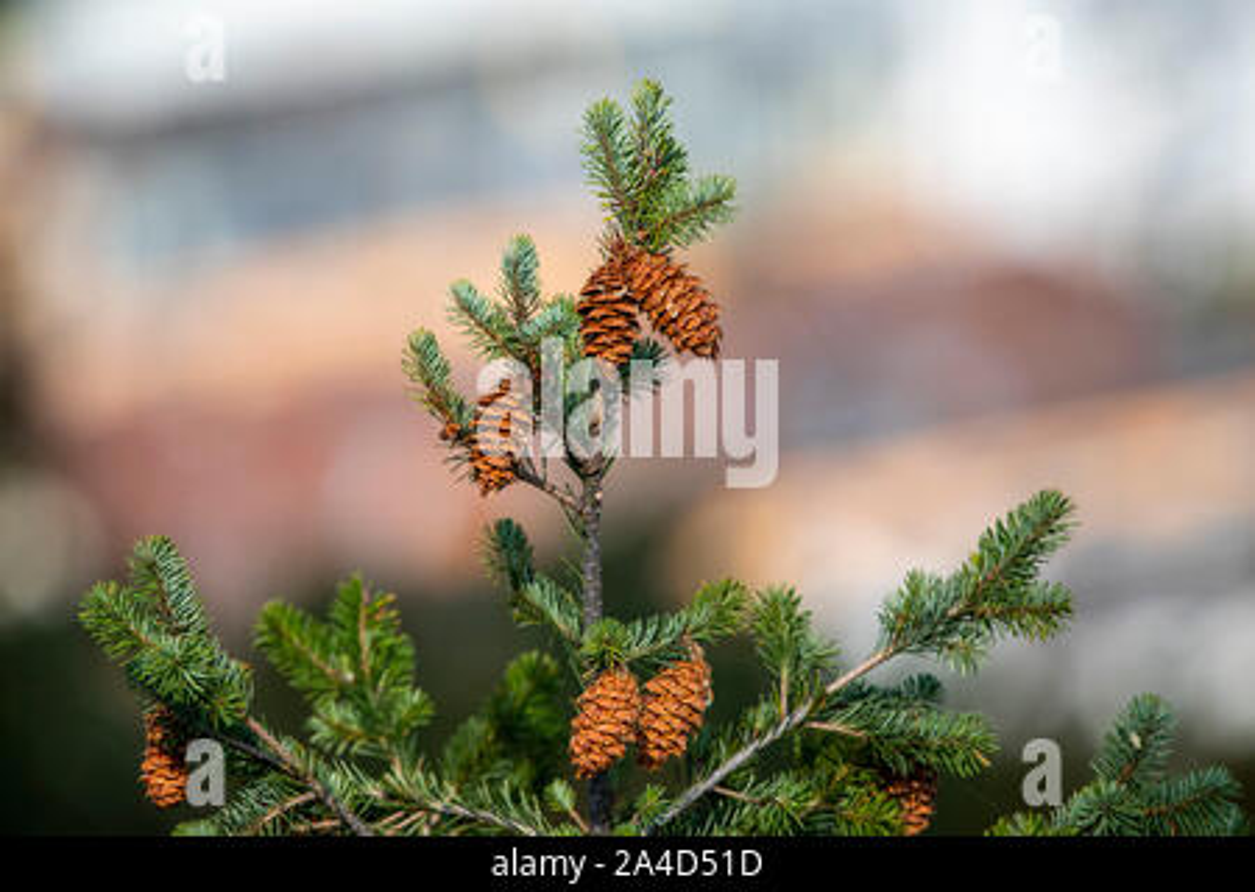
What's the depth of the upright pine cone at x=673, y=709 in this frame? [millimeters]
817 mm.
Could you estimate how far the cluster of pine cones at x=640, y=714 is from the camera? [millimeters]
817 mm.
how far away is the tree twig at x=762, y=742 from the camera in this shot
[millimeters]
842 mm.
Looking at this photo, what's the depth of the woody stem at x=589, y=617? [millimeters]
855 mm.
Is the point at x=651, y=221 less than 420 mm from the camera? True or false?
False.
Find the distance between the point at x=344, y=653 and the camera. [millimeters]
750 mm.
Let me check the distance from the cluster of pine cones at x=640, y=714 to the woody stem at x=589, y=617. [millimeters]
63 mm.
Tell me the distance from the camera to the point at x=628, y=210. [millimeters]
854 mm.
